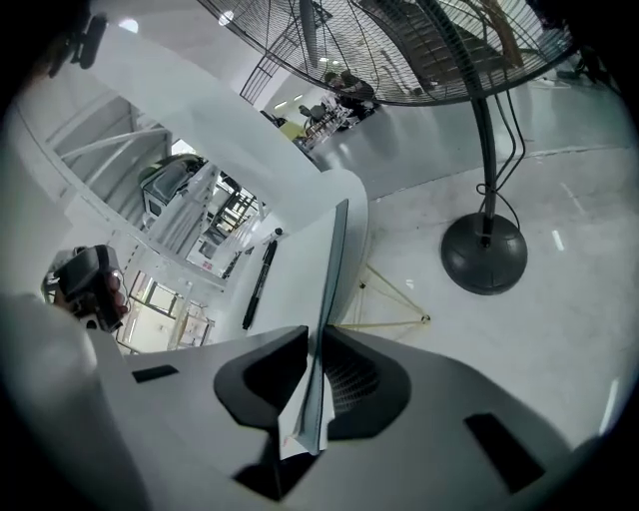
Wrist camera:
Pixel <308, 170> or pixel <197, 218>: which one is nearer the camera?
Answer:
Pixel <308, 170>.
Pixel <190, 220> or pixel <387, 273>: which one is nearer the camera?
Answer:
Pixel <387, 273>.
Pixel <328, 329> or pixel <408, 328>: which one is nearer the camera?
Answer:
Pixel <328, 329>.
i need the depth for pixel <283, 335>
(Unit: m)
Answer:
0.083 meters.
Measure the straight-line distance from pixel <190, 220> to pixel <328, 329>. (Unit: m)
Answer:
1.343 meters.
